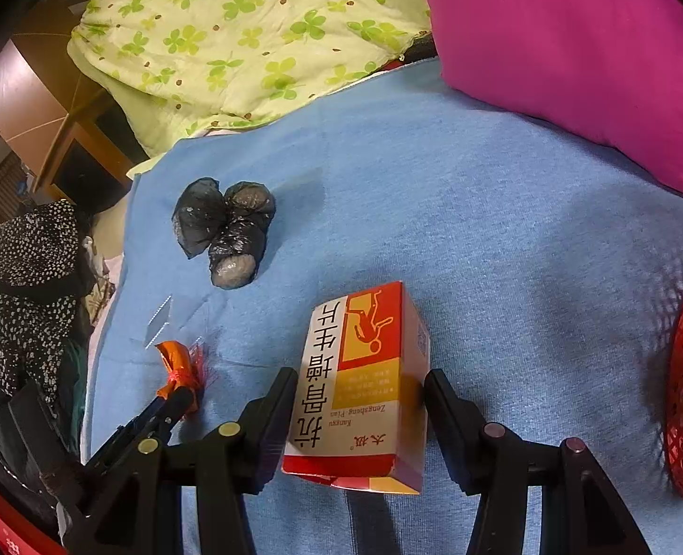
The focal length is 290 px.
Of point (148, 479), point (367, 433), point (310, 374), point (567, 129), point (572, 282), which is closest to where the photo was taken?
point (148, 479)

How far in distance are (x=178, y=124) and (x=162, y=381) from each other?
83.3 centimetres

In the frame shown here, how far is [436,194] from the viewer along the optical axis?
218mm

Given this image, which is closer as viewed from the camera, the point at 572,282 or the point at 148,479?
the point at 148,479

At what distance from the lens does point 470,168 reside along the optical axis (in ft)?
0.717

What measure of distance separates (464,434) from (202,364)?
245mm

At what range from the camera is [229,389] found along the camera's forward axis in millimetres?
214

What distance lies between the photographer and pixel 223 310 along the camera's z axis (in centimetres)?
26.7

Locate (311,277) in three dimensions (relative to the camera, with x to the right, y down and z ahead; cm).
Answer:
(-2.4, 0.0, 23.0)

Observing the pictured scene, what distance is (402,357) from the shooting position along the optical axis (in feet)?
0.339

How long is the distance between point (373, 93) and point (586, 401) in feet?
1.625

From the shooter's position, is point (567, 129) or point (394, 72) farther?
point (394, 72)

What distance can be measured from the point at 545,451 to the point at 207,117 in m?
0.897

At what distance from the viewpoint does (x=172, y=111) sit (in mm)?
701

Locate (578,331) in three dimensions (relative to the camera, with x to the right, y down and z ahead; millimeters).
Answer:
(138, 29, 126)

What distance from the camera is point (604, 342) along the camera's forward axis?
114 mm

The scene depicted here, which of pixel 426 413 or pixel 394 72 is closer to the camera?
pixel 426 413

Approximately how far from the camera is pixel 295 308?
0.221 metres

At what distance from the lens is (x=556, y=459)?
0.179 feet

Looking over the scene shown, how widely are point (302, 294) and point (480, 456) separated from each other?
0.179m

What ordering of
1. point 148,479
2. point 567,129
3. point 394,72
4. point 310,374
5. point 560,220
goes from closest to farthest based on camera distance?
point 148,479
point 310,374
point 560,220
point 567,129
point 394,72

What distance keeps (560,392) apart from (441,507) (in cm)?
9.0

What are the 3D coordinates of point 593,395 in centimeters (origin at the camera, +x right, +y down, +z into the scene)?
(13.7, 6.2, 10.4)
